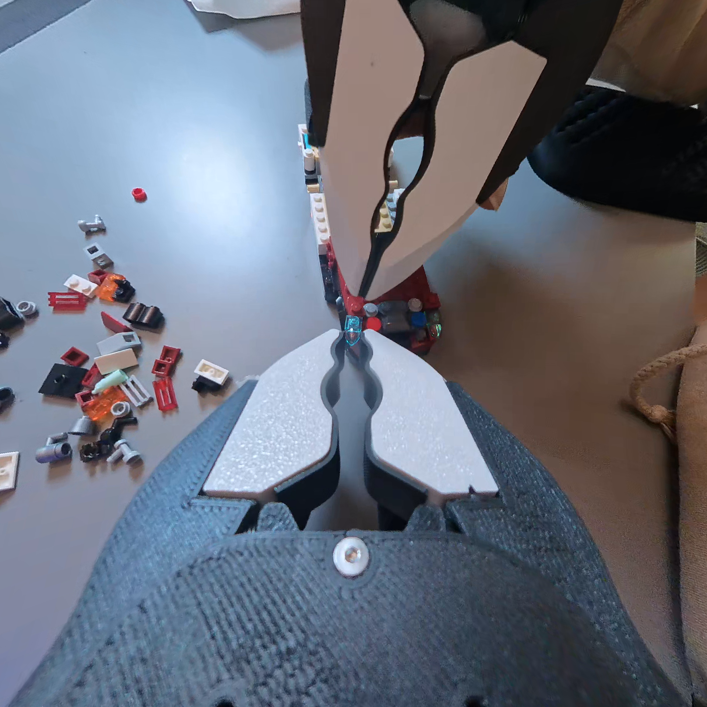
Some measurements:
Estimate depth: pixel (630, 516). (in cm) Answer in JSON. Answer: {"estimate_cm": 16}
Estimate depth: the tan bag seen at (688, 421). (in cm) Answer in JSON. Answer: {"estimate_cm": 16}
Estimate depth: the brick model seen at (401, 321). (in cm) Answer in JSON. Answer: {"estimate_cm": 16}
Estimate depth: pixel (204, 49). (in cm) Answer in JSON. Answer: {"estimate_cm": 26}
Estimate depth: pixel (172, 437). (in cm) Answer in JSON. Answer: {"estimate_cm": 15}
